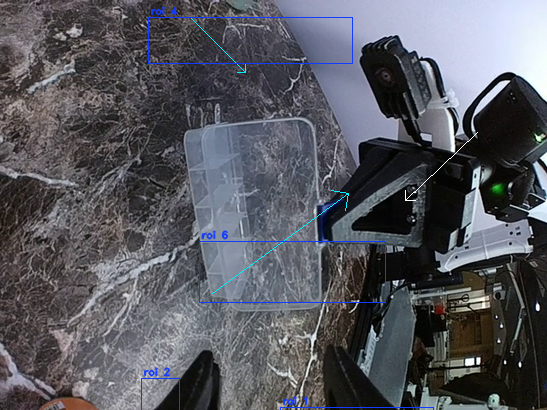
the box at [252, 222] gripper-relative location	left by 1.1 cm, up by 0.9 cm, forward by 9.0 cm
